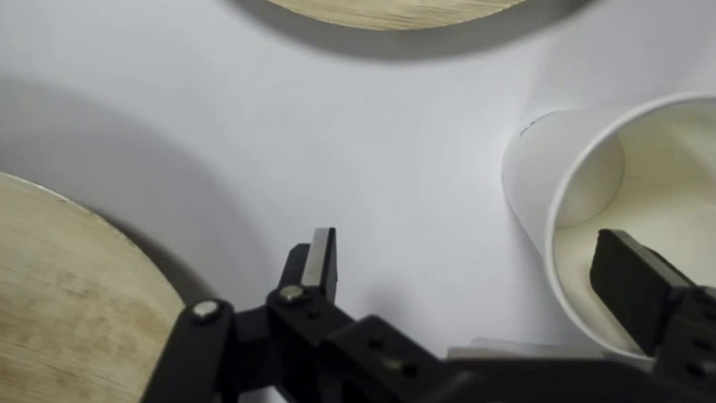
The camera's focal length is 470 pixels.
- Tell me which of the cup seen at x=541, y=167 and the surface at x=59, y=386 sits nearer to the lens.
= cup seen at x=541, y=167
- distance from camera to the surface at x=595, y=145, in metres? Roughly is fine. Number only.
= 0.12
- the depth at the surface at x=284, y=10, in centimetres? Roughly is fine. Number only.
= 20
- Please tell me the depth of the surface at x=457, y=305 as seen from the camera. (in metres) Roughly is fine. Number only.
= 0.24
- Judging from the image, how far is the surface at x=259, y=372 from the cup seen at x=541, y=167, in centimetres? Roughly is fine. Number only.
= 10
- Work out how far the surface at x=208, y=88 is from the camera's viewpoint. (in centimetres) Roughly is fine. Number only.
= 21
